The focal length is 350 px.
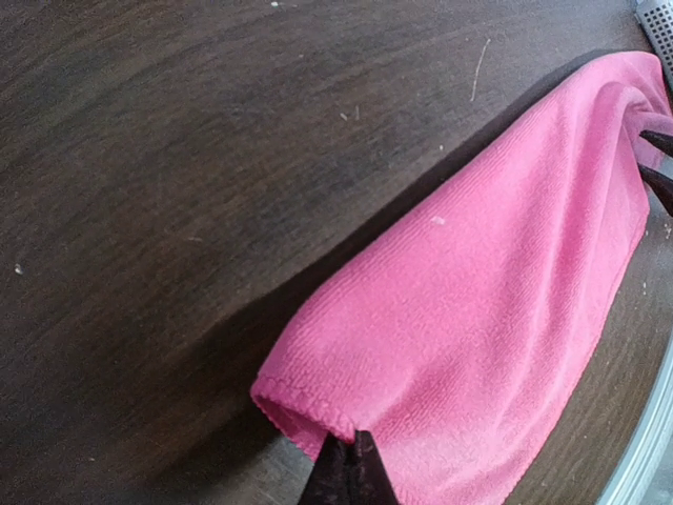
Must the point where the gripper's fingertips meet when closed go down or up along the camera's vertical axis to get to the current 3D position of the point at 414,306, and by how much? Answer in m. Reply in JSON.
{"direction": "up", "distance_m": 0.039}

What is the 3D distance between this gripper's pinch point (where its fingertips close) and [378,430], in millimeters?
15

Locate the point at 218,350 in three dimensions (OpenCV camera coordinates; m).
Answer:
(-0.039, 0.026, 0.100)

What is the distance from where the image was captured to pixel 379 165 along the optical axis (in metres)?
0.126

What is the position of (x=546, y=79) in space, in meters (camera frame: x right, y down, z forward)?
(0.131, -0.120, 0.185)

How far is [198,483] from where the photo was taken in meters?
0.093

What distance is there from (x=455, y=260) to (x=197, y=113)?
10.2cm

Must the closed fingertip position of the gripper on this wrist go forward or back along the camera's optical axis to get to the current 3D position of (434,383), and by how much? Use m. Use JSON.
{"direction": "forward", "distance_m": 0.024}

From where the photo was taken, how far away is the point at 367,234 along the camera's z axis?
0.403 ft

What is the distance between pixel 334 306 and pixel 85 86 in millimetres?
109

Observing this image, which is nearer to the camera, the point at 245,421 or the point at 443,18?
the point at 245,421

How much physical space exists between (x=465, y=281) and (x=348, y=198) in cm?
5.2

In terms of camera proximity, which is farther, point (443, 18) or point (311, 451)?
point (443, 18)

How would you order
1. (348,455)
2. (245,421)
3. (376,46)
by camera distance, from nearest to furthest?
(348,455), (245,421), (376,46)

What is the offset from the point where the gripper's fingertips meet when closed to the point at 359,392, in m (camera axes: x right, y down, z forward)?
(0.003, -0.014, 0.008)

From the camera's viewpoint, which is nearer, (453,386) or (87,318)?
(87,318)

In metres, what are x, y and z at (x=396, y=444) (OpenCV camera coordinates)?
(0.017, 0.062, 0.109)

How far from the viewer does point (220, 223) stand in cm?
10.2

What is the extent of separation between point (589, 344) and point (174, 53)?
251 mm

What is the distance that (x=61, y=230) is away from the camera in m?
0.081

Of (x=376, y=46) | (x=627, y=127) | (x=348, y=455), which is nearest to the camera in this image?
(x=348, y=455)

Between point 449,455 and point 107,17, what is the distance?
208 millimetres

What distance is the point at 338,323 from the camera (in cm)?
10.2

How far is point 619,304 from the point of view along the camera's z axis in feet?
0.695

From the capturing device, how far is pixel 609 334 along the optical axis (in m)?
0.202

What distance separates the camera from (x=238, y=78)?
106 millimetres

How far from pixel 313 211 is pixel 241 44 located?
67mm
